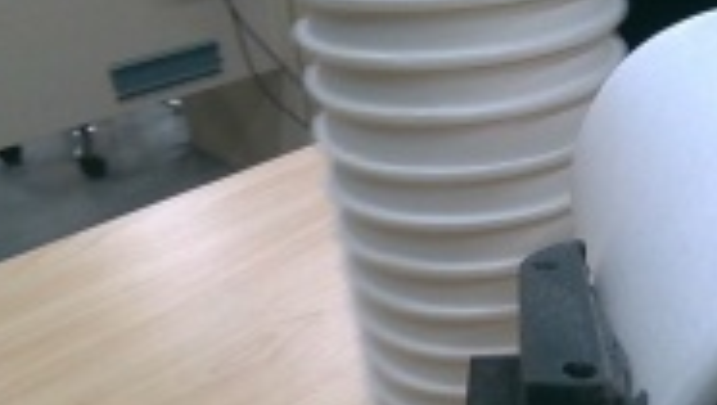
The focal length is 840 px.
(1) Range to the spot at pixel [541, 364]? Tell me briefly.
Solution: The camera sees the spot at pixel [541, 364] at a depth of 3.1 in.
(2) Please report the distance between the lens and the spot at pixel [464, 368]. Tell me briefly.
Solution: Measured from the camera, the spot at pixel [464, 368] is 9.3 in away.
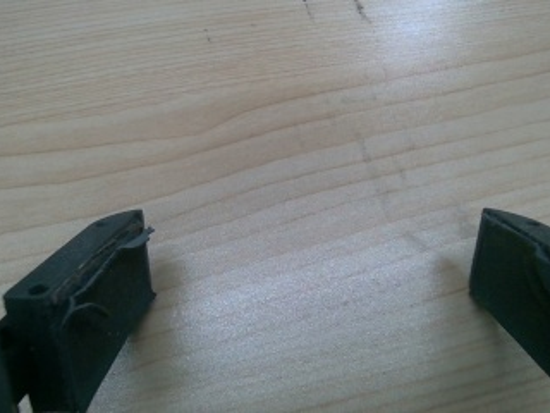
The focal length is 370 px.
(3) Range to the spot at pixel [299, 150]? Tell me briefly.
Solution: The camera sees the spot at pixel [299, 150] at a depth of 4.8 in.
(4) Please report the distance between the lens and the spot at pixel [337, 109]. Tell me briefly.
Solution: Measured from the camera, the spot at pixel [337, 109] is 5.1 in away.
